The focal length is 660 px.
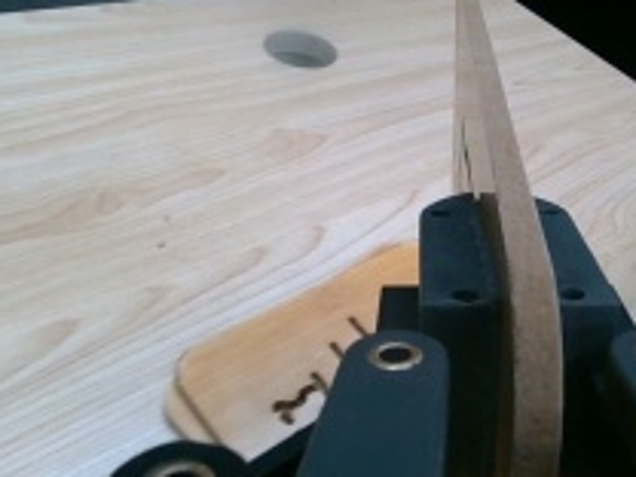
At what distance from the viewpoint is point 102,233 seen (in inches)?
12.07

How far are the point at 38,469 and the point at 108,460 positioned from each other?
21 mm

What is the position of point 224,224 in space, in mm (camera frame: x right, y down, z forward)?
(-42, -7, 322)

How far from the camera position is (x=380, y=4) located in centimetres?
52.3

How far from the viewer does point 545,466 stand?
6.8cm

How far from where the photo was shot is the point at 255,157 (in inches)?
14.16

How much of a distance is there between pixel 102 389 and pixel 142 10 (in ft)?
0.929

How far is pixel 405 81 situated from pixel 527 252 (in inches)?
15.04

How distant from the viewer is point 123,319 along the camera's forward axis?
0.277m

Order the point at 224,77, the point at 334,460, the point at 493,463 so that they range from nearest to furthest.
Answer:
1. the point at 334,460
2. the point at 493,463
3. the point at 224,77

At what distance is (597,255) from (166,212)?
0.226 m

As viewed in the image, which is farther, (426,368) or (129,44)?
(129,44)

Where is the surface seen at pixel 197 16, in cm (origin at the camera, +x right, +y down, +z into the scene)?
(-7.9, -14.9, 45.5)

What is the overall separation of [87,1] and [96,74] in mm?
1323

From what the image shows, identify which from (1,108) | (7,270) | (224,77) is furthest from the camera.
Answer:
(224,77)

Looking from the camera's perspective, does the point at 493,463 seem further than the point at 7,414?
No

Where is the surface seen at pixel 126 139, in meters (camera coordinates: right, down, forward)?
(-0.095, -0.051, 0.353)

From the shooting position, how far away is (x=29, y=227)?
302 millimetres

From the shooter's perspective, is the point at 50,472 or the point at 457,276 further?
the point at 50,472

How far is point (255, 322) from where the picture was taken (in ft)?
0.903

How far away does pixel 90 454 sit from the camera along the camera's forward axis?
237 mm

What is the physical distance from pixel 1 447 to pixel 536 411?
0.702ft

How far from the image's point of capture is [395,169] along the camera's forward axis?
0.373 m
